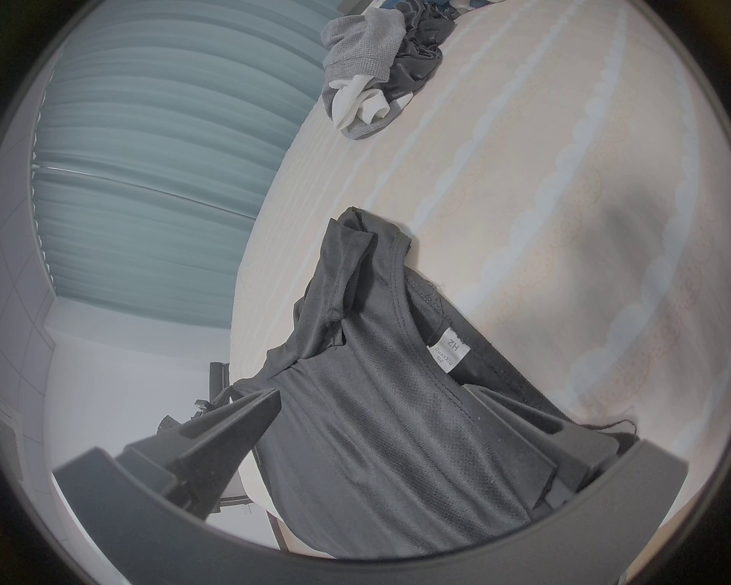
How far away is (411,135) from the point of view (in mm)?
177

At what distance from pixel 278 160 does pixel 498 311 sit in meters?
1.59

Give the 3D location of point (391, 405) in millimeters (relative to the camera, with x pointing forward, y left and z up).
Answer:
(132, -19, -82)

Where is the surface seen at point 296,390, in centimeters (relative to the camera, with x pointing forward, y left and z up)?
(25.0, 9.5, -13.6)

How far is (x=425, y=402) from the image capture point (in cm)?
11.4

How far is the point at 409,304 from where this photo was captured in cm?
14.0

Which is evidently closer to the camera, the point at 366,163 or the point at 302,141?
the point at 366,163

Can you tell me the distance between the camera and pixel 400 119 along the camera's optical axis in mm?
197

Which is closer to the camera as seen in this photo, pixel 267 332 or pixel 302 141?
pixel 267 332

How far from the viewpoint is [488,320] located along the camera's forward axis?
10.3cm

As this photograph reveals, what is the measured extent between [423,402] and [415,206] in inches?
5.98

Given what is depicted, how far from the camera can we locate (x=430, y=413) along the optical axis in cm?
10.9

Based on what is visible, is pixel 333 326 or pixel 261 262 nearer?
pixel 333 326

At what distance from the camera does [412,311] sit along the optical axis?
0.14 metres

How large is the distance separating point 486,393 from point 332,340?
15.4 cm

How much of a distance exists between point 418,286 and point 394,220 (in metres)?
0.07

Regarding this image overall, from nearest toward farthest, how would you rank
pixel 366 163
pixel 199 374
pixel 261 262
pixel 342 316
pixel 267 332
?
1. pixel 342 316
2. pixel 366 163
3. pixel 267 332
4. pixel 261 262
5. pixel 199 374

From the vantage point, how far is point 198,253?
1420 millimetres

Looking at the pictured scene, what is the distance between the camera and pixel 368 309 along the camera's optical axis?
6.72 inches

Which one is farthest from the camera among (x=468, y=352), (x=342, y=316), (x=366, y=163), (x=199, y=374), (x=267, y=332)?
(x=199, y=374)

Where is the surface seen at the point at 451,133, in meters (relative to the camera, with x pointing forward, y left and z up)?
(0.139, -0.078, 0.143)

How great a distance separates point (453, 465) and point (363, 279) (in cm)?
15.0

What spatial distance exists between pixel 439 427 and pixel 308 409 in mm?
176
